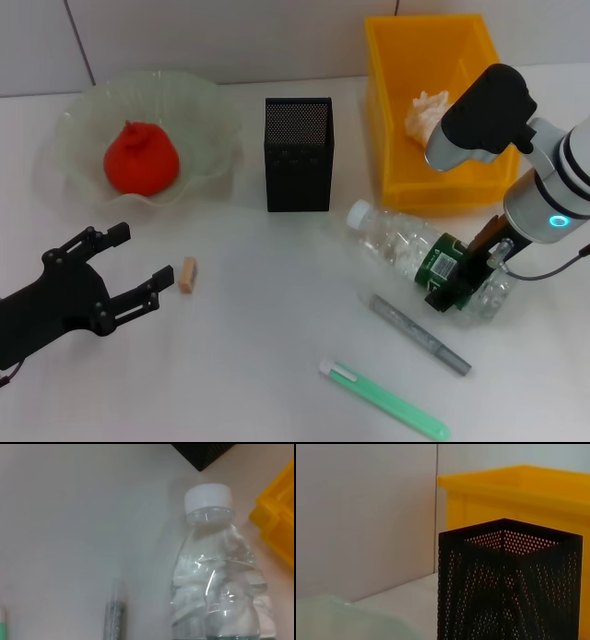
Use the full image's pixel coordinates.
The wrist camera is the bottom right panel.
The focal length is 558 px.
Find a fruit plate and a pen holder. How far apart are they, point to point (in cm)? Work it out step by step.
Fruit plate: at (347, 632), depth ≈ 37.9 cm
Pen holder: at (509, 618), depth ≈ 33.9 cm
Offset across the image ≈ 10.8 cm
Depth offset = 37.9 − 33.9 = 4.0 cm
Straight-line distance = √(offset across the image² + depth offset²) = √(10.8² + 4.0²) = 11.5 cm
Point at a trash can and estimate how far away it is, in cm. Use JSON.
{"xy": [585, 521], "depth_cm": 44.0}
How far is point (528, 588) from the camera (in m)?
0.338
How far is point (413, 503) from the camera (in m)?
0.580
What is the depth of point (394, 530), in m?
0.564
